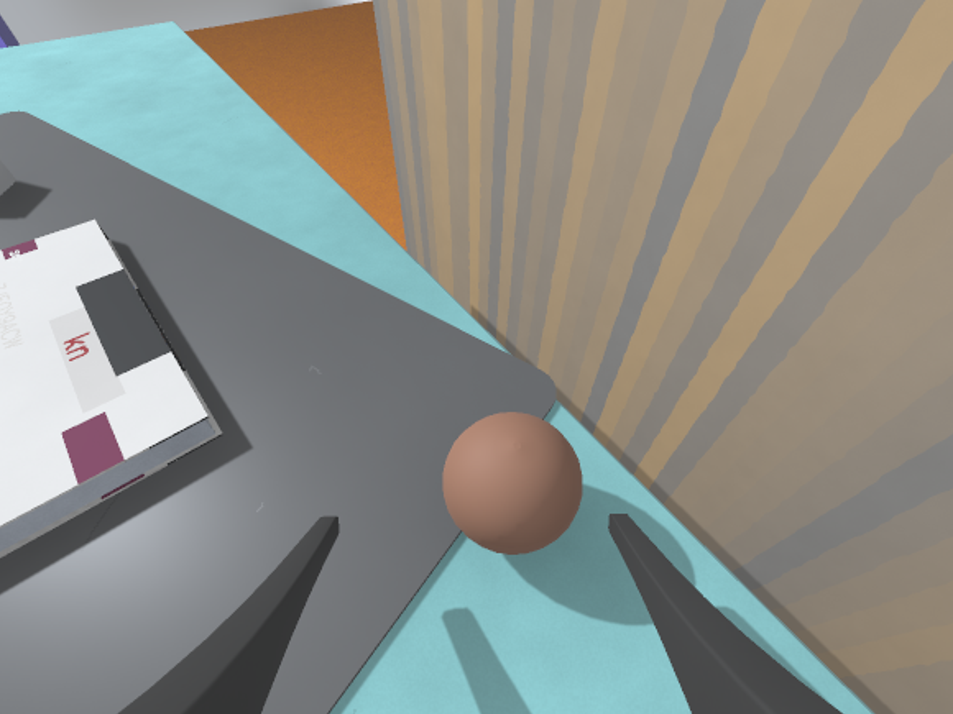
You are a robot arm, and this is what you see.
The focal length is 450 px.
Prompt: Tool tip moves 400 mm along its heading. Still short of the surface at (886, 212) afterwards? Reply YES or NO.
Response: NO

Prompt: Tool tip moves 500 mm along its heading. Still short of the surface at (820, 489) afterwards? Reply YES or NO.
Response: NO

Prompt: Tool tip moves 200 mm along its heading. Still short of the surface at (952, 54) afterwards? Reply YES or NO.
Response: NO

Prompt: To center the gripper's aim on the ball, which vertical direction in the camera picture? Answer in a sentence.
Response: To line up on the ball, the camera view shows the gripper should go up.

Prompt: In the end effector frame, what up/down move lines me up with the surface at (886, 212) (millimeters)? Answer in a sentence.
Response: On the wrist cam picture, the surface at (886, 212) is away from where the fingers aim, vertically, by 103 mm up.

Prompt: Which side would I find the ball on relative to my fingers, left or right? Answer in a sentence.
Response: To center on the ball, the arm must translate right.

